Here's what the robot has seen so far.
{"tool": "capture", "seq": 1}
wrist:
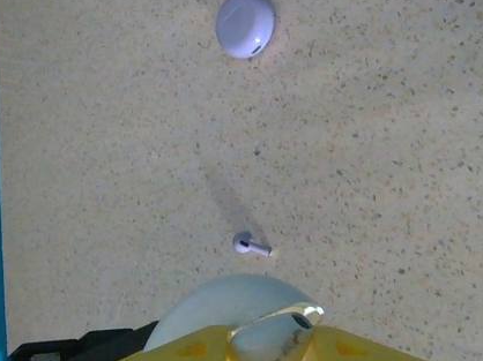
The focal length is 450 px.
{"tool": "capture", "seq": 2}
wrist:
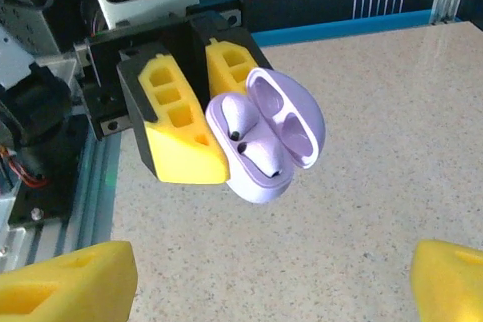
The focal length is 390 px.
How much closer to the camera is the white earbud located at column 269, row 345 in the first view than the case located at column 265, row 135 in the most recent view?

71 mm

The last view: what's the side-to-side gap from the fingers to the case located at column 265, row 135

left by 2 mm

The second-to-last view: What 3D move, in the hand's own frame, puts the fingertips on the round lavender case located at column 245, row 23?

left by 16 mm; up by 31 mm; forward by 278 mm

